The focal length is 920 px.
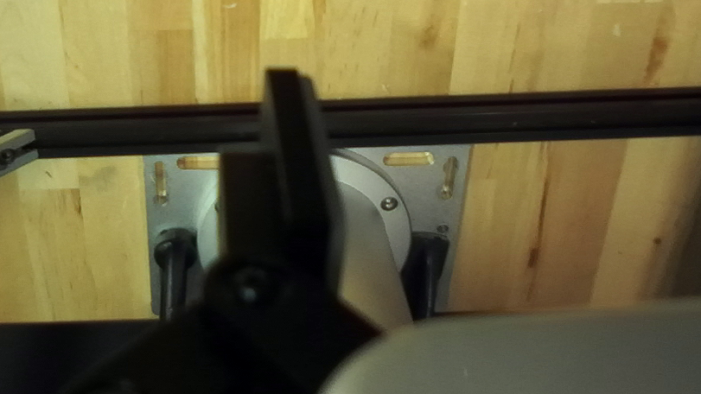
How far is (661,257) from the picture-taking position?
61.2 cm

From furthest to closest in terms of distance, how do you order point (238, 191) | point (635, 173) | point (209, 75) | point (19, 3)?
point (635, 173) > point (209, 75) > point (19, 3) > point (238, 191)

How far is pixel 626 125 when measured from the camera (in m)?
0.53

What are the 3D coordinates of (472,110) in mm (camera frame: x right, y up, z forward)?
(66, 49, 527)

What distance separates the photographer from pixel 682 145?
0.56 metres

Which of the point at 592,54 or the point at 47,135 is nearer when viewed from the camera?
the point at 47,135

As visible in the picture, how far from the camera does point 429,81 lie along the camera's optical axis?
0.52 meters

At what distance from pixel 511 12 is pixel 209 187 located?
192 mm

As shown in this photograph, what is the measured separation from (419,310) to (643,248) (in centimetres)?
14.2

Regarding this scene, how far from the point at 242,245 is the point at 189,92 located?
39.9cm

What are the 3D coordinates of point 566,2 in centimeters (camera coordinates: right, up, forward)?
(11.1, 10.3, 50.2)

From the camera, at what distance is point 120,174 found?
20.46 inches

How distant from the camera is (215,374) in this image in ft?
0.33

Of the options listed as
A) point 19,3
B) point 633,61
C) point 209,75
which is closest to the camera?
point 19,3

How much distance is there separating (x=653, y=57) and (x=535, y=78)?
6.3cm

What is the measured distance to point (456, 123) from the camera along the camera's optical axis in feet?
1.72

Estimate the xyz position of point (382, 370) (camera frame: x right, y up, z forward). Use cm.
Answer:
(0.2, -1.4, 7.7)

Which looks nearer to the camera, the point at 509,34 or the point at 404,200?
the point at 509,34

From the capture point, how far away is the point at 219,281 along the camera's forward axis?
103mm

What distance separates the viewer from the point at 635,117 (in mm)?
533

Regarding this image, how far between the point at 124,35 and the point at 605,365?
1.413 feet

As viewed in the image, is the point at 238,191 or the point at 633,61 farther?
the point at 633,61

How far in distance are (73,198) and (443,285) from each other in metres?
0.24
